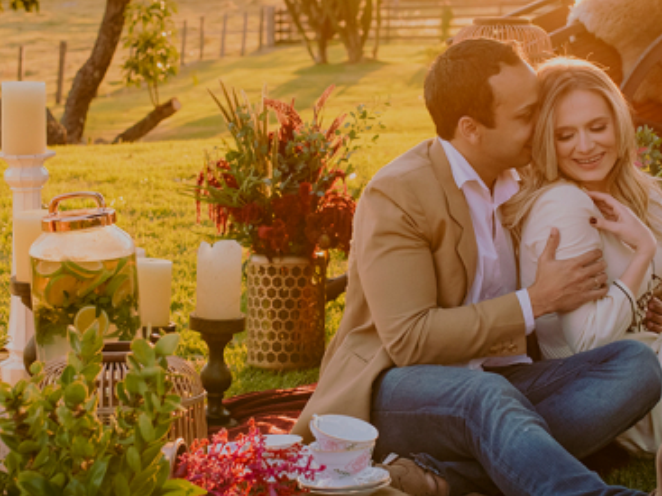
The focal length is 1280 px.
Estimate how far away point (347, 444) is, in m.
2.818
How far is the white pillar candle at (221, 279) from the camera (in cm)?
351.0
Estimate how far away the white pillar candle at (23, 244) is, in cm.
343.8
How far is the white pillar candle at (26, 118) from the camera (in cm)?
347.3
